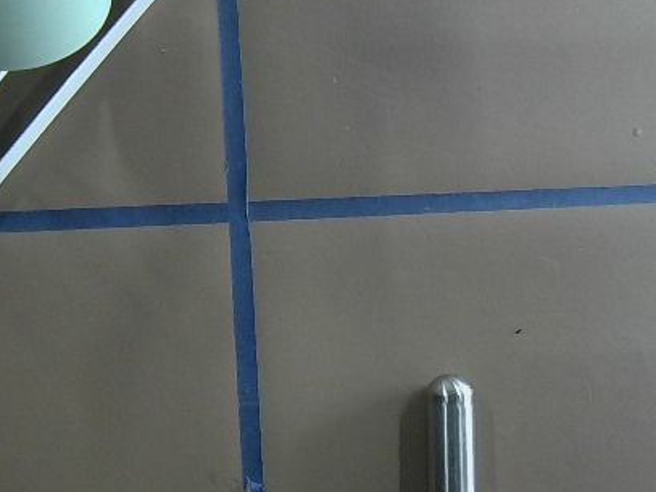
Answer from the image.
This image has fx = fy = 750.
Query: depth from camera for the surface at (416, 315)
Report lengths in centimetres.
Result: 37.0 cm.
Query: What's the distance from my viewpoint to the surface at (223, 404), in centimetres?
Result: Estimated at 36.4 cm.
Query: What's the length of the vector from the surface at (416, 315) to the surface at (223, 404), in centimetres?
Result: Around 10.3 cm, point to point.
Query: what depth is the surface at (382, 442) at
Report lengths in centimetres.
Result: Estimated at 36.7 cm.
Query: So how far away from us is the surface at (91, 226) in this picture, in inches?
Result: Approximately 14.4 in.
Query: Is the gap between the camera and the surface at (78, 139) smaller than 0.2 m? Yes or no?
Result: No.
